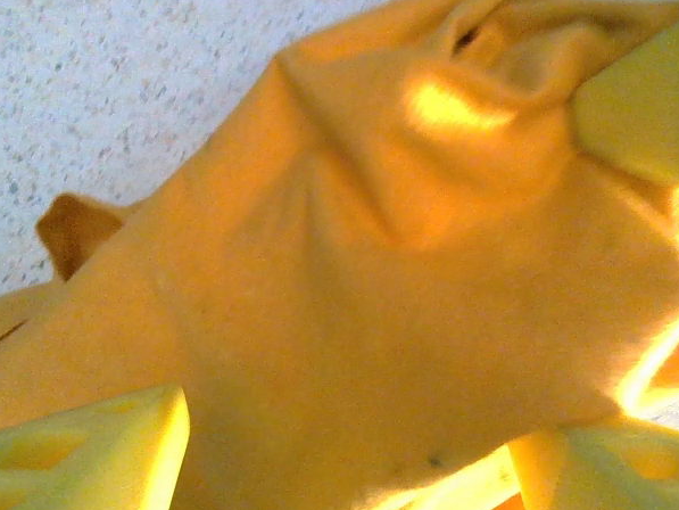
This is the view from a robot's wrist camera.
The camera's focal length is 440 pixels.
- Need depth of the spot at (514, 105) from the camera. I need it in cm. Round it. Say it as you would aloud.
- ten centimetres
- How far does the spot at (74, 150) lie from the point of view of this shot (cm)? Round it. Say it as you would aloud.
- twenty centimetres
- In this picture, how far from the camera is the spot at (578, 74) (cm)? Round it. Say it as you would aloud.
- ten centimetres
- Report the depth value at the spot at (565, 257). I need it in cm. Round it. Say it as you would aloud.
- nine centimetres
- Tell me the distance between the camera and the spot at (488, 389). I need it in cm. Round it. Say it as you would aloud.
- nine centimetres
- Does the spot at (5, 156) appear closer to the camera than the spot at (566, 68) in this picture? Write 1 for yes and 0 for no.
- 0
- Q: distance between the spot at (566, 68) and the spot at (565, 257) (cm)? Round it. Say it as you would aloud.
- five centimetres
